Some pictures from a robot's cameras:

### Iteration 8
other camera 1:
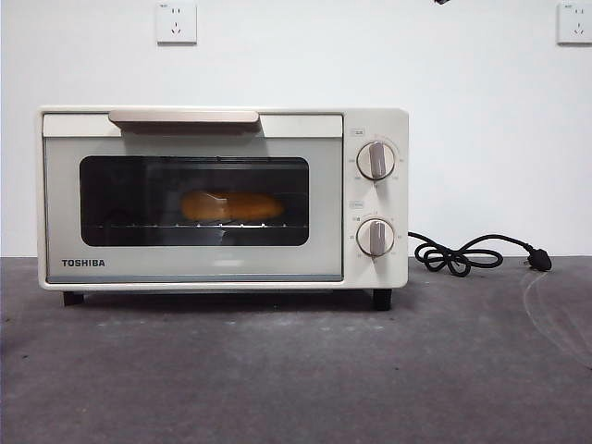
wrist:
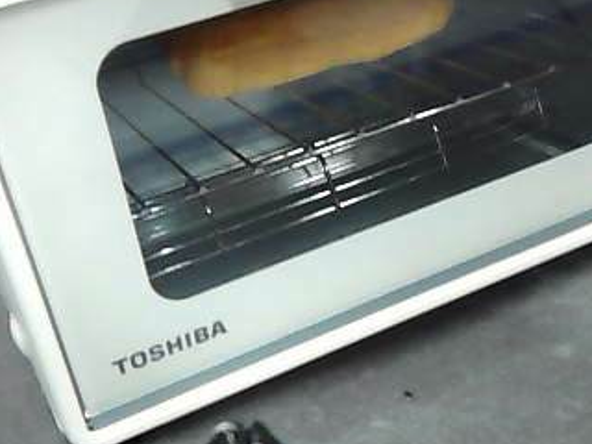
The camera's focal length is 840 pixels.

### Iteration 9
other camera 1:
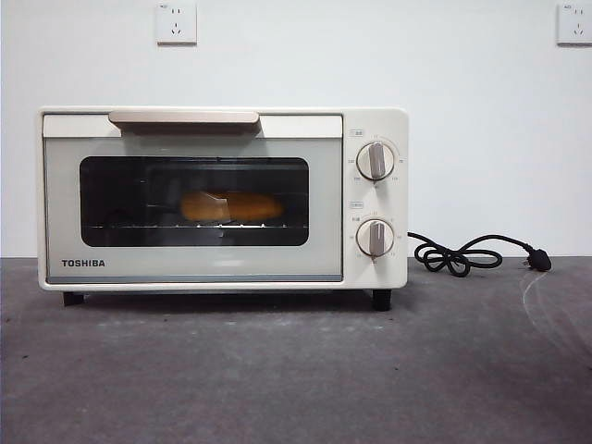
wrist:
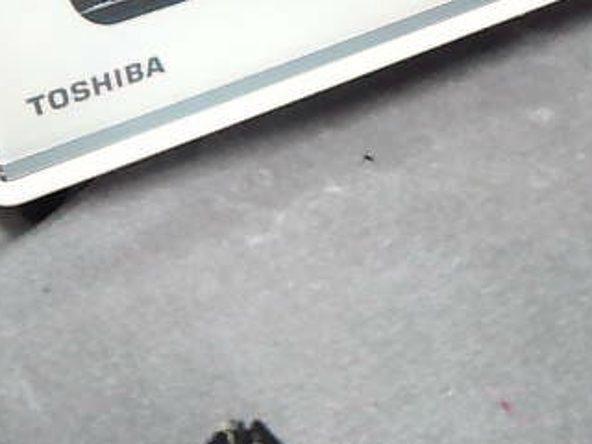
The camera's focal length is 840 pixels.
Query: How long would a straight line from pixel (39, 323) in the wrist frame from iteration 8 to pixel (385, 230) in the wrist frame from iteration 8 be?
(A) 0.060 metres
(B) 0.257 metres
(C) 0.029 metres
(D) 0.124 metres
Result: D
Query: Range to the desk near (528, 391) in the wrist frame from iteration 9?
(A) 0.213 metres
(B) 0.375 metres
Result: A
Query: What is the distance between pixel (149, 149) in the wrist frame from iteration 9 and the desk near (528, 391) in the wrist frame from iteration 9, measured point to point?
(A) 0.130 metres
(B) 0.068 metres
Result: A
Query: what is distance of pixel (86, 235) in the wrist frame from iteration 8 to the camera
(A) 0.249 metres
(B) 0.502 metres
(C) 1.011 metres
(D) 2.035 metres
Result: A
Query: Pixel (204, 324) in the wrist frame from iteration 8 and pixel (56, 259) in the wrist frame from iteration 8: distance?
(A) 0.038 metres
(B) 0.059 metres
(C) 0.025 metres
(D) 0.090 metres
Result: B
